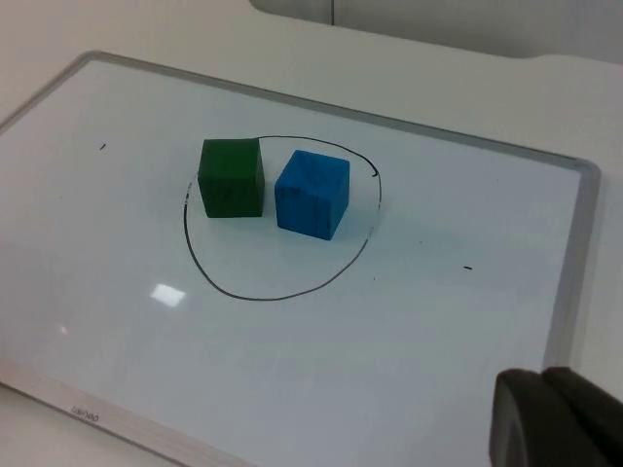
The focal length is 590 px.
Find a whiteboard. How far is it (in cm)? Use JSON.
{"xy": [366, 370], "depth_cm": 42.3}
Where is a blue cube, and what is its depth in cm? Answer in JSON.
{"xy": [312, 187], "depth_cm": 47.3}
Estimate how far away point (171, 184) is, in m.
0.559
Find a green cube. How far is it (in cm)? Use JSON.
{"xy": [230, 175], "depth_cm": 48.8}
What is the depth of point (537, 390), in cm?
10.5
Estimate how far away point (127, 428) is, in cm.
39.8
